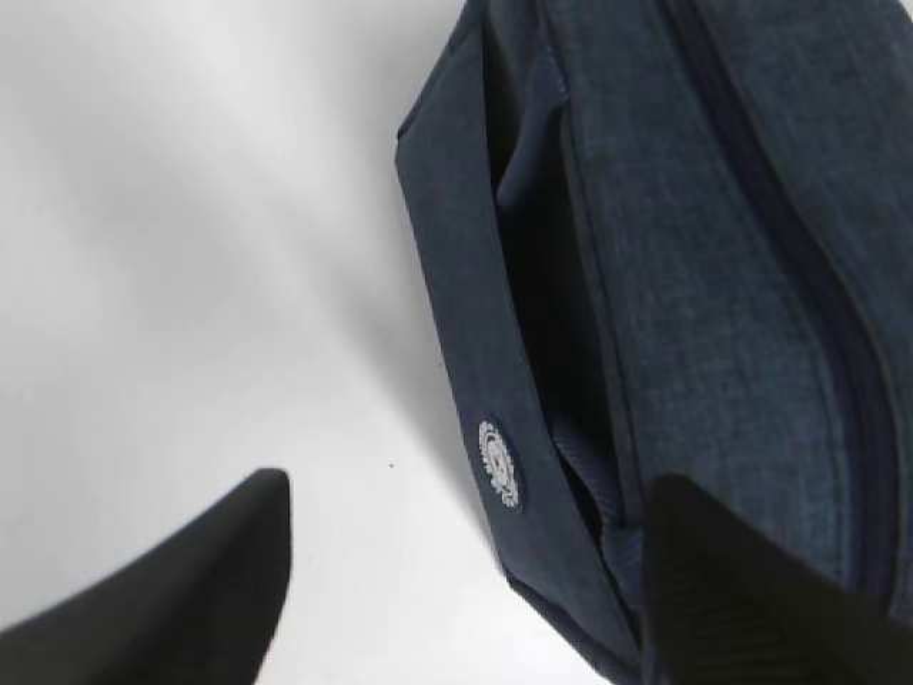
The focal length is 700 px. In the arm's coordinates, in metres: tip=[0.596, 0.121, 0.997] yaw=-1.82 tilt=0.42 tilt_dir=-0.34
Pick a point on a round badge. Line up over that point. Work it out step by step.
Round badge: pixel (501, 464)
Where the gripper would land: (445, 418)
Gap right in the image ≈ 0.015 m
Gap up in the image ≈ -0.005 m
Image right, in the arm's axes = (cos(yaw), sin(yaw)) = (cos(-1.82), sin(-1.82)) = (-0.247, -0.969)
Image up, in the arm's axes = (-sin(yaw), cos(yaw)) = (0.969, -0.247)
Move = gap right · image right + gap up · image up = 0.015 · (-0.247, -0.969) + (-0.005) · (0.969, -0.247) = (-0.009, -0.013) m
Target = tip + move = (0.596, 0.121) + (-0.009, -0.013) = (0.587, 0.108) m
Length of the move = √((-0.009)² + (-0.013)²) = 0.016 m
Lined up before moving (within 0.02 m)? 0.016 < 0.02, so yes
